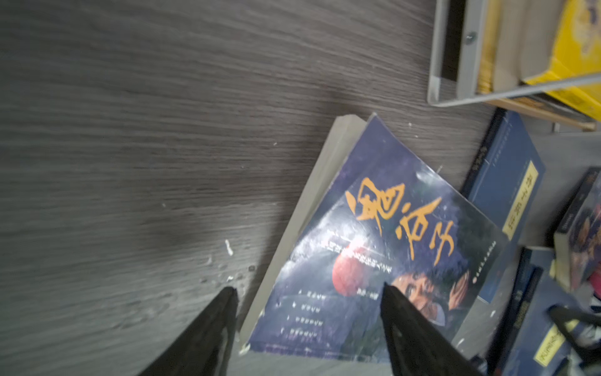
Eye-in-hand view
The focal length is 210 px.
Which direction, right or left, do you sweep the book at (393, 229) to get it farther from the gripper, as the camera sees it?
Right
To tow the book at (393, 229) further from the centre of the photo, which side of it should the rope be tied to, left or right?
Right
Would the yellow label at (522, 196) take up more of the picture if it were relocated to the book at (393, 229)'s position?
Yes
